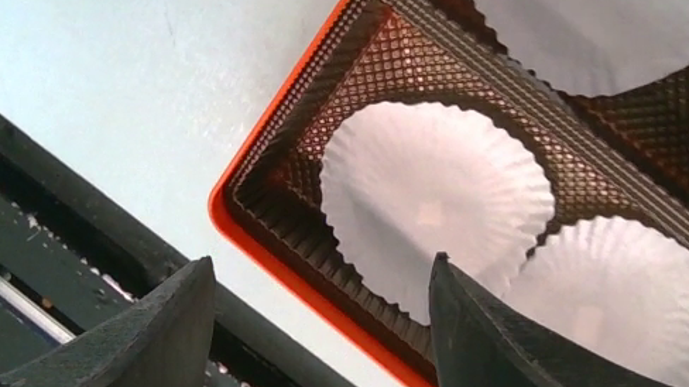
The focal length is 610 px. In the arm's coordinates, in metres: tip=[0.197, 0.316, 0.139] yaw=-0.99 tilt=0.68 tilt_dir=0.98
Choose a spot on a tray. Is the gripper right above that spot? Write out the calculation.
Tray: pixel (407, 48)
Going straight down, the gripper lands at: (406, 171)
Gap right in the image ≈ -0.001 m
Gap up in the image ≈ 0.051 m
Image right, in the arm's axes = (cos(yaw), sin(yaw)) = (cos(-0.99), sin(-0.99)) = (0.549, -0.836)
Image up, in the arm's axes = (-sin(yaw), cos(yaw)) = (0.836, 0.549)
Move = gap right × image right + gap up × image up = -0.001 × (0.549, -0.836) + 0.051 × (0.836, 0.549) = (0.042, 0.029) m
Target = tip + move = (0.197, 0.316) + (0.042, 0.029) = (0.239, 0.345) m
Distance to move = √(0.042² + 0.029²) = 0.051 m
Lined up (within 0.02 m)? 0.051 ≥ 0.02, so no
